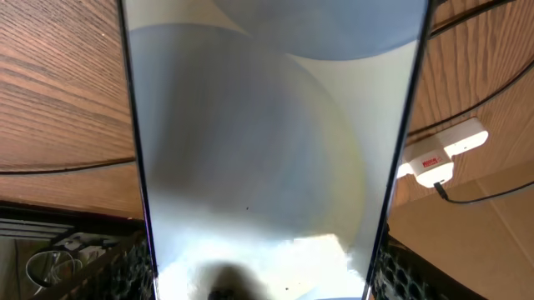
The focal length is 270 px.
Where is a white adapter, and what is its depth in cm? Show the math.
Location: (427, 162)
Edges: (433, 135), (452, 176)
Apparent size = sqrt((452 - 433)^2 + (176 - 135)^2) = 45 px
True size ≈ 6.2 cm
Distance from the camera = focal length * true size / apparent size = 270 * 6.2 / 45 = 37.2 cm
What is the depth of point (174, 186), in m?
0.079
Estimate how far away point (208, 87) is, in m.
0.069
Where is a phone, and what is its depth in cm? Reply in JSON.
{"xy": [271, 80], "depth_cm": 6.8}
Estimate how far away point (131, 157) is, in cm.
26.9
